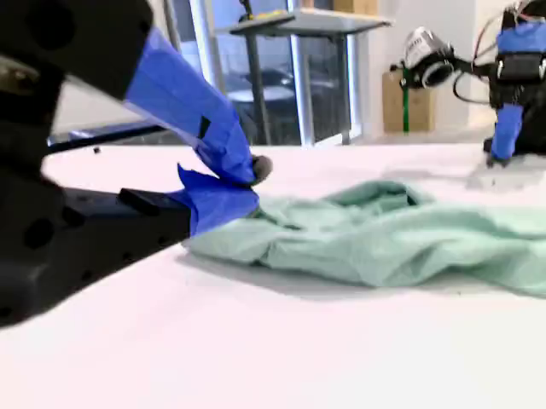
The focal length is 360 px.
Q1. Estimate the distance between the camera and pixel (x=428, y=275). In millimetres, please.
A1. 194

